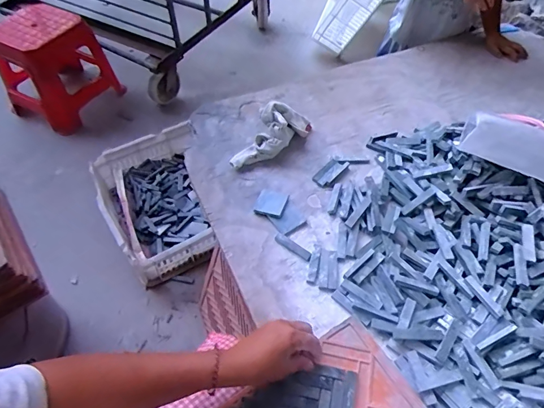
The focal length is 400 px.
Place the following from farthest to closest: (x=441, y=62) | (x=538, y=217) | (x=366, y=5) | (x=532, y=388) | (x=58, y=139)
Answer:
(x=366, y=5), (x=58, y=139), (x=441, y=62), (x=538, y=217), (x=532, y=388)

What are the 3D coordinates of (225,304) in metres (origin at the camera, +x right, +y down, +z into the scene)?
(-0.104, 0.225, 0.884)

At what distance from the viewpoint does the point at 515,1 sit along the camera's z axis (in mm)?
1158

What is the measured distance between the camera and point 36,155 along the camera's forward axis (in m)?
1.153

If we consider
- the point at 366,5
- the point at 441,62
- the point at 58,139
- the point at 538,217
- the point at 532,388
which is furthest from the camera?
the point at 366,5

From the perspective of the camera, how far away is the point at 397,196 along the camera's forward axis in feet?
2.329

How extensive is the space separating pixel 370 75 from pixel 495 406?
2.242 feet

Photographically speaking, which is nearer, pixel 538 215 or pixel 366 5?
pixel 538 215

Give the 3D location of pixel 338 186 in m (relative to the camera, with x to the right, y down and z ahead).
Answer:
(0.121, -0.033, 0.724)

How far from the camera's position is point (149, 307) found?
42.09 inches

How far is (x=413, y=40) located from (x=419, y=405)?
857 mm

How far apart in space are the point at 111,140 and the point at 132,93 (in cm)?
19.1

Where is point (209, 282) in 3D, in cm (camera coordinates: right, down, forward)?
(-15.3, 19.3, 96.9)

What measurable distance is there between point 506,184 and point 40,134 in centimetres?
122.2

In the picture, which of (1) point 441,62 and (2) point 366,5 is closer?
(1) point 441,62

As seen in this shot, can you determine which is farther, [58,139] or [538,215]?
[58,139]

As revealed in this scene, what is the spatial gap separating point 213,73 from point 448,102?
83.9 centimetres

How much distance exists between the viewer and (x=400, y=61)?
0.949m

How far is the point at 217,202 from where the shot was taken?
69.5 centimetres

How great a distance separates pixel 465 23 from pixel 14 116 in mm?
1310

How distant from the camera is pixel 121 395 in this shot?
40.3 cm

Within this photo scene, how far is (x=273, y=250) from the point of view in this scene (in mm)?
650

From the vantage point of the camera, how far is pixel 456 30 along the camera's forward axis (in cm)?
102.1
